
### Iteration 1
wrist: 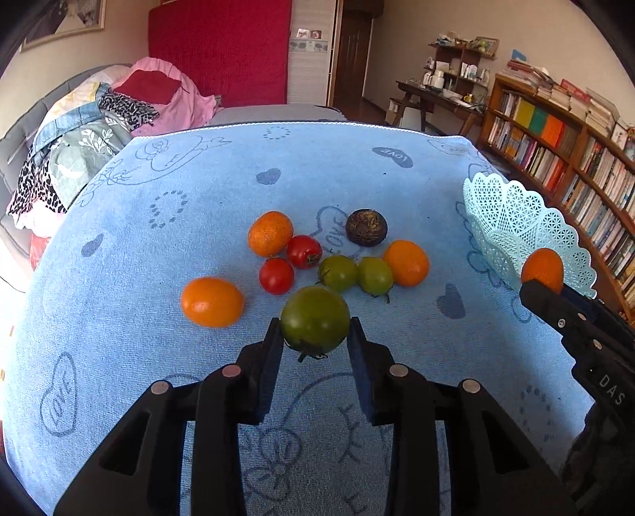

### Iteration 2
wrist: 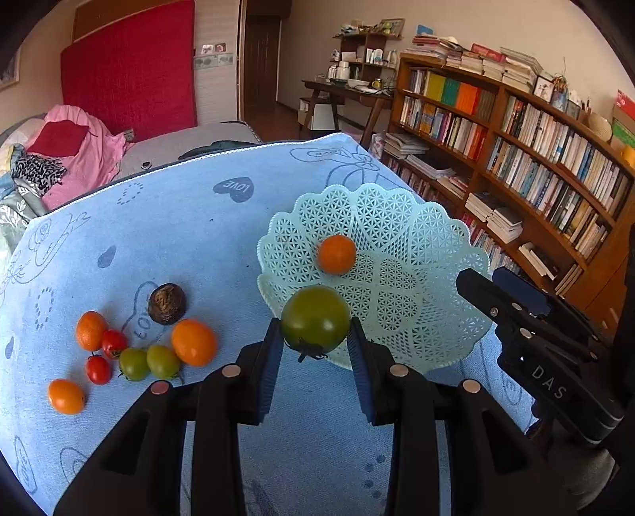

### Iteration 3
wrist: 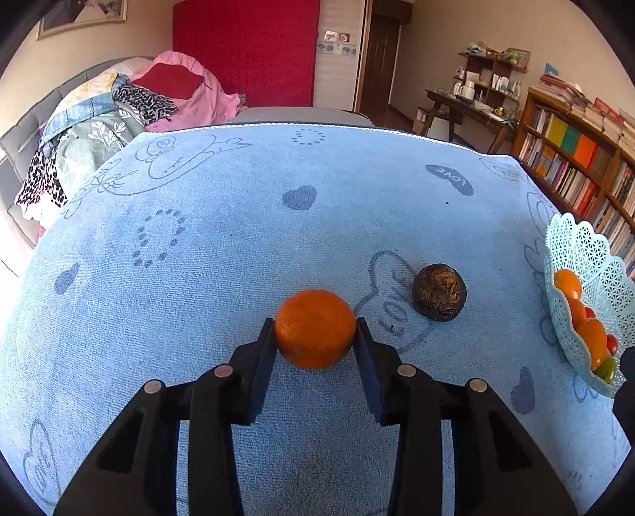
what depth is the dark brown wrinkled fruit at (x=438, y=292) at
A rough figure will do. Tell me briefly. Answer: 14 cm.
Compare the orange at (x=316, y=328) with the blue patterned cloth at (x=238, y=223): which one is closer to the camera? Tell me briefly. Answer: The orange, it seems.
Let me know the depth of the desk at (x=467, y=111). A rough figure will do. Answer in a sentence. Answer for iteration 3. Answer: Its depth is about 136 cm.
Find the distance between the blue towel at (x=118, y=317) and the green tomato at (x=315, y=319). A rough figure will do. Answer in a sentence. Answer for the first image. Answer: That's roughly 17 cm.
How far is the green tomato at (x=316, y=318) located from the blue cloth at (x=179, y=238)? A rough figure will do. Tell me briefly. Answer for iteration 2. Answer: 24 cm or so.
